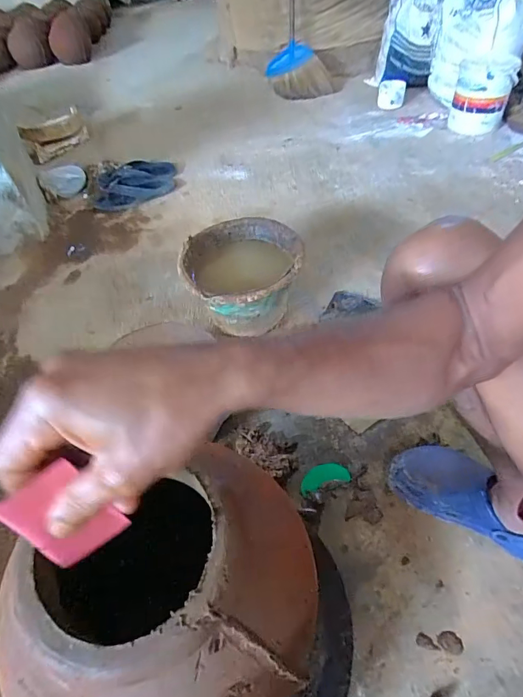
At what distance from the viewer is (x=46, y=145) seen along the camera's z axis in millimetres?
1578

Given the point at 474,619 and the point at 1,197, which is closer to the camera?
the point at 474,619

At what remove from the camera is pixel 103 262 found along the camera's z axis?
1132 mm

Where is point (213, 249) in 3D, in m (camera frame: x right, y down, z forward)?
(-0.103, -0.210, 0.898)

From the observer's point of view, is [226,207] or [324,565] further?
[226,207]

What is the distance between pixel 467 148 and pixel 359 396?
1314 millimetres

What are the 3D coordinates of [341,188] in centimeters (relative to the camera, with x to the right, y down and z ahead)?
(23.2, -46.4, 122.9)

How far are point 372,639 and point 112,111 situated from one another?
2.437 meters

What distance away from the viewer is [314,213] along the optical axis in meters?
1.163

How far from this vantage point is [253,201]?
124.5 cm

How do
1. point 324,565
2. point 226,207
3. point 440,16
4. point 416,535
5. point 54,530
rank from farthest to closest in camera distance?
point 440,16
point 226,207
point 416,535
point 324,565
point 54,530

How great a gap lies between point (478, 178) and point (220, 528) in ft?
4.181

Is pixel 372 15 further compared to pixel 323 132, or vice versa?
pixel 372 15

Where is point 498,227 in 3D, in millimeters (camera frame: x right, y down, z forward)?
(630, -320, 1121)

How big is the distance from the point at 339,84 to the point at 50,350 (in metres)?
1.639

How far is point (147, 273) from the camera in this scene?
42.39 inches

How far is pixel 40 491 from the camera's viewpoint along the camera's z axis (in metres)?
0.230

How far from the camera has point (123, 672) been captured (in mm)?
215

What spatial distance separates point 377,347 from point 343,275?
0.744 meters

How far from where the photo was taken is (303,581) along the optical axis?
0.312 metres

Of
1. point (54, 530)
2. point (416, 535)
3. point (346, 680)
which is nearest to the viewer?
point (54, 530)

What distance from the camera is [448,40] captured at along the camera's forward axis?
1384 millimetres

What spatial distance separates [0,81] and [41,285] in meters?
1.859
